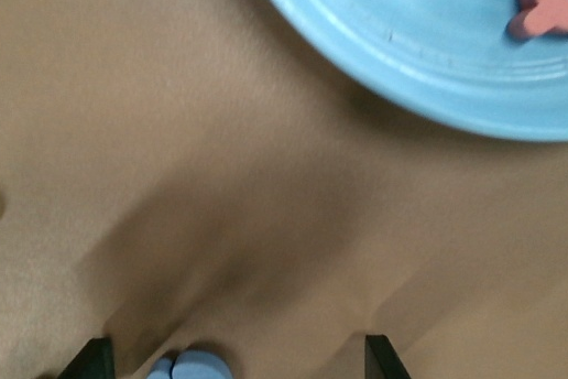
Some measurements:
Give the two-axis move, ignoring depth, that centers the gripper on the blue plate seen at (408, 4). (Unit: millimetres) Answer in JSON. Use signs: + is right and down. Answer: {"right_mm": 52, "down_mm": -118}
